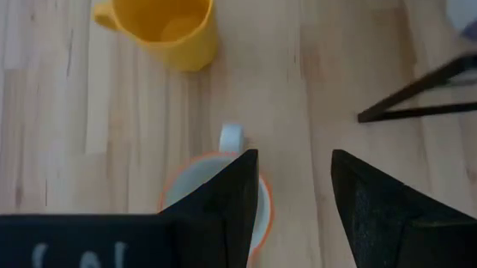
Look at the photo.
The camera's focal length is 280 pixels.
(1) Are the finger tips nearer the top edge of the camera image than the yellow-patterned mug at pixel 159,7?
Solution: No.
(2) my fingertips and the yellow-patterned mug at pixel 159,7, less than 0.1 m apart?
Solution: no
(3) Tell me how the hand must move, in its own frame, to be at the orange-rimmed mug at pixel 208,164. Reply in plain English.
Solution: The hand-frame displacement from the fingertips to the orange-rimmed mug at pixel 208,164 is 62 mm to the left, 53 mm down and 93 mm forward.
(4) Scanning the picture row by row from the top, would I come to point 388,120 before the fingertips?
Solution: Yes.
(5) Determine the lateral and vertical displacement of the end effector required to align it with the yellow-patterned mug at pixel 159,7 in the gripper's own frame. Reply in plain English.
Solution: In the gripper's own frame, pointing the fingers straight at the yellow-patterned mug at pixel 159,7 calls for a shift of 137 mm to the left and 65 mm up.
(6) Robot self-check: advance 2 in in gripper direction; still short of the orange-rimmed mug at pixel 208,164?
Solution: yes
